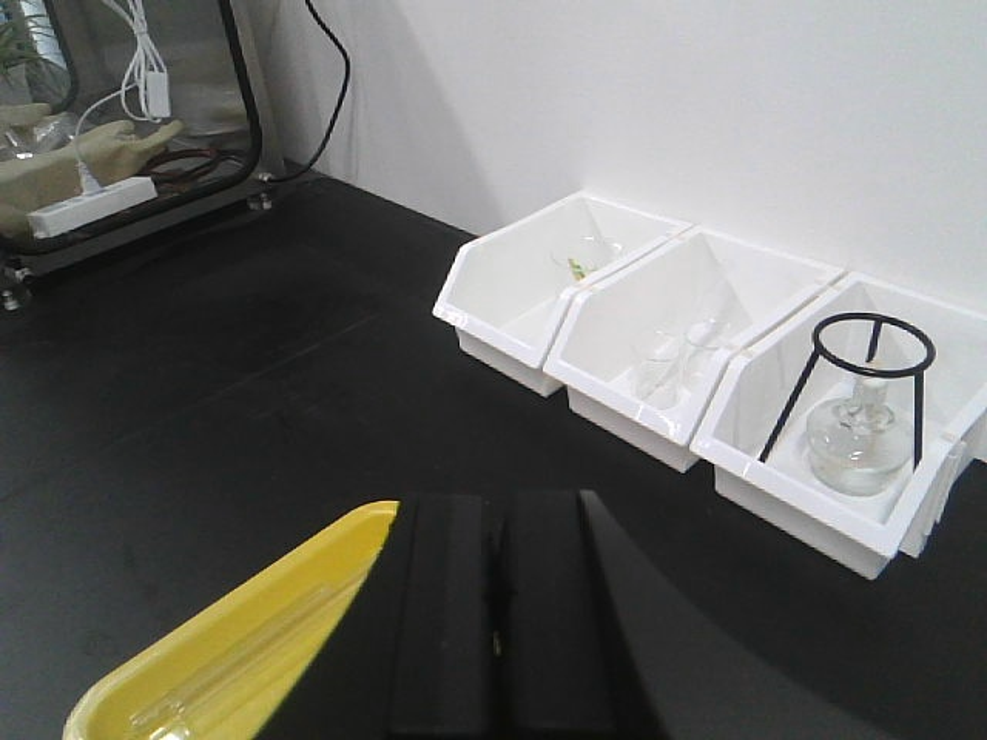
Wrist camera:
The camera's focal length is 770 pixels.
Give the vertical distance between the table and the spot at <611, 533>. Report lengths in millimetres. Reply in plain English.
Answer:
Its height is 388 millimetres.
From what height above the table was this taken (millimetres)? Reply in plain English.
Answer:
It's 466 millimetres up.
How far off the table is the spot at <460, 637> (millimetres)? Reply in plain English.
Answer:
It's 396 millimetres up.
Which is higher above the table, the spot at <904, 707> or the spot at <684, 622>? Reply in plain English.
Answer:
It's the spot at <684, 622>.
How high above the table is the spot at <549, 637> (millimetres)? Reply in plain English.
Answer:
Its height is 393 millimetres.
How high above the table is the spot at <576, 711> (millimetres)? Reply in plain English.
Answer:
Its height is 396 millimetres.
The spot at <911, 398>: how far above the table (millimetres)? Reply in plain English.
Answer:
Its height is 95 millimetres.
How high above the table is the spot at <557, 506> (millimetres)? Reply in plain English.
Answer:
It's 386 millimetres up.
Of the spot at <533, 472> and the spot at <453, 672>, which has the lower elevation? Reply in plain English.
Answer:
It's the spot at <533, 472>.
